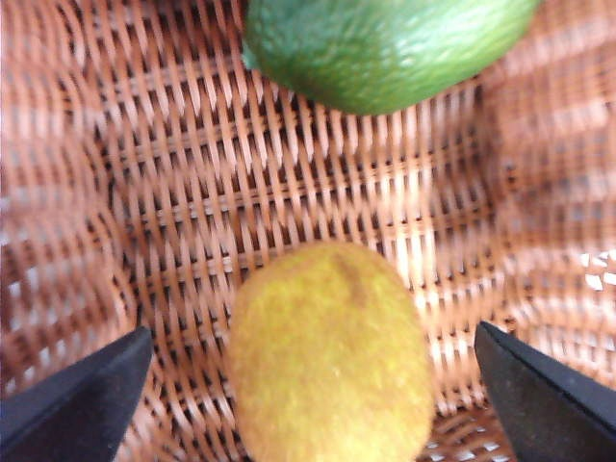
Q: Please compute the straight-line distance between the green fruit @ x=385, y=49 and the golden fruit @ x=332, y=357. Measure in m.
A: 0.075 m
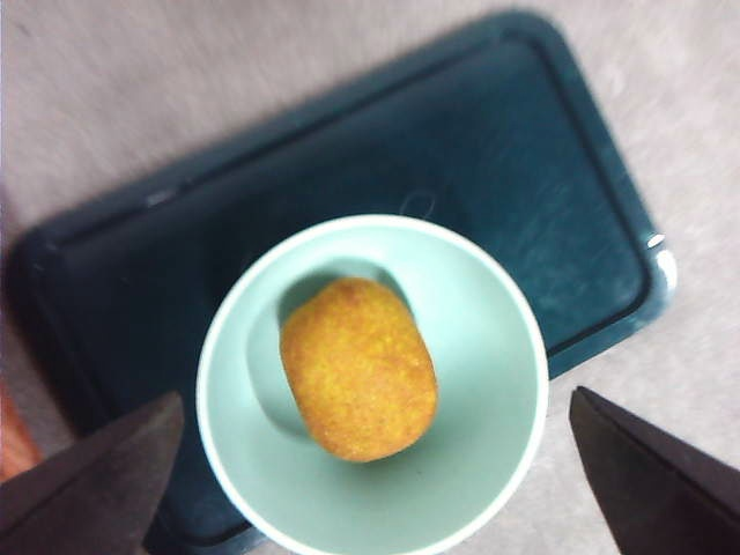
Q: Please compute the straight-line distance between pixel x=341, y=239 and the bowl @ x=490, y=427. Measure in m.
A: 0.095 m
